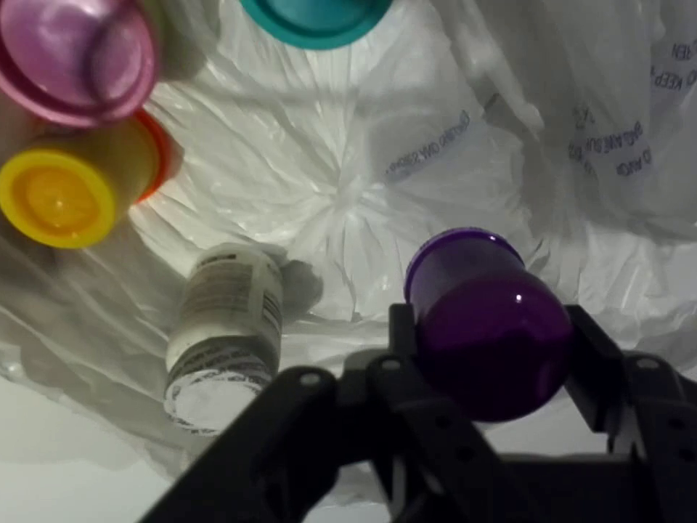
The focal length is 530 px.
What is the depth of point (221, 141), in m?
0.229
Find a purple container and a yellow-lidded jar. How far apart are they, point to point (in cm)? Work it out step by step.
Purple container: pixel (490, 314), depth ~ 14.4 cm
Yellow-lidded jar: pixel (73, 180), depth ~ 18.0 cm
Difference in the image plane ~ 14.1 cm
Depth difference = 18.0 - 14.4 = 3.6 cm
Distance = sqrt(difference in the image plane**2 + depth difference**2) = sqrt(14.1**2 + 3.6**2) = 14.6 cm
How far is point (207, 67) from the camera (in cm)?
21.1
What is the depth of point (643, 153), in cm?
20.0
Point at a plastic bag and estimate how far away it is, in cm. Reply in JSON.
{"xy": [399, 136], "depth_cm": 23.2}
